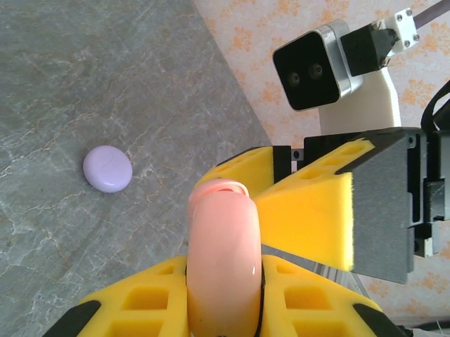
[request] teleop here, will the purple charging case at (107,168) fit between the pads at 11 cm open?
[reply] yes
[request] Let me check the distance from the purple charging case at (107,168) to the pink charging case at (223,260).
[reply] approx 23.6 cm
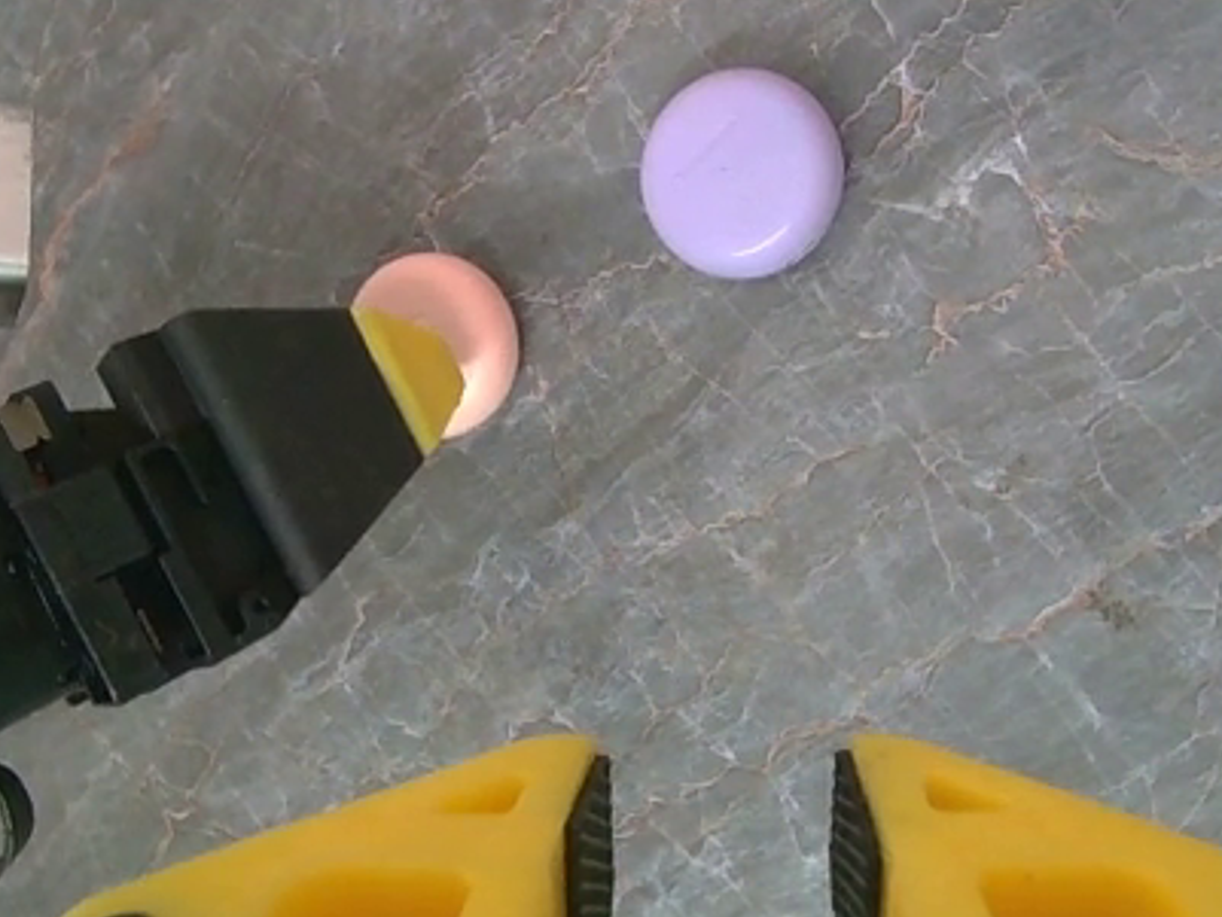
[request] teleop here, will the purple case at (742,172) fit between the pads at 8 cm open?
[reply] yes
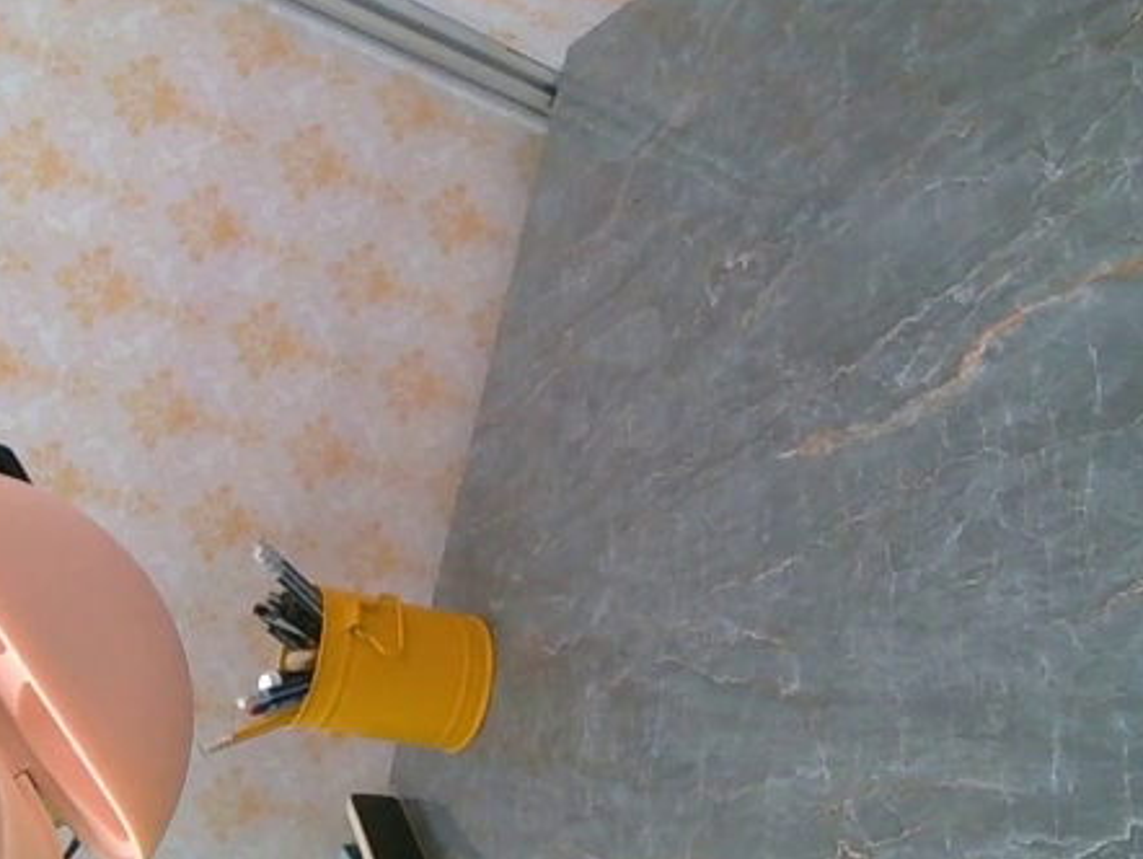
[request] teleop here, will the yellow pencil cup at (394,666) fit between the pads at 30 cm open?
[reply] yes
